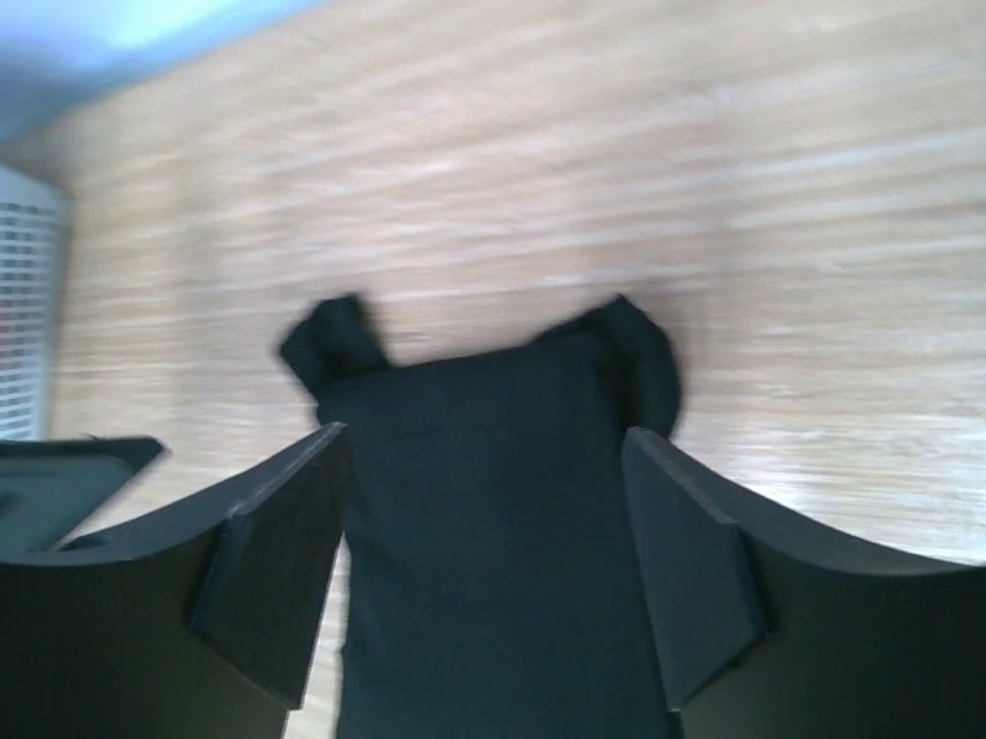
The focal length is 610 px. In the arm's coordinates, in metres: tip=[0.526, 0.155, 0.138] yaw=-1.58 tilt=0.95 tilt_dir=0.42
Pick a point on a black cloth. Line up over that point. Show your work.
Black cloth: pixel (498, 611)
Spot straight below the gripper: (619, 406)
Error right in the picture ≈ -0.055 m
Error up in the picture ≈ -0.098 m
Picture right, in the arm's axes = (cos(yaw), sin(yaw)) = (cos(-1.58), sin(-1.58)) = (-0.009, -1.000)
Picture up, in the arm's axes = (-sin(yaw), cos(yaw)) = (1.000, -0.009)
Move = error right × picture right + error up × picture up = -0.055 × (-0.009, -1.000) + (-0.098) × (1.000, -0.009) = (-0.098, 0.056) m
Goal = tip + move = (0.526, 0.155) + (-0.098, 0.056) = (0.428, 0.211) m
Distance to move = √((-0.098)² + 0.056²) = 0.113 m
Lined up already (within 0.02 m)? 0.113 ≥ 0.02, so no
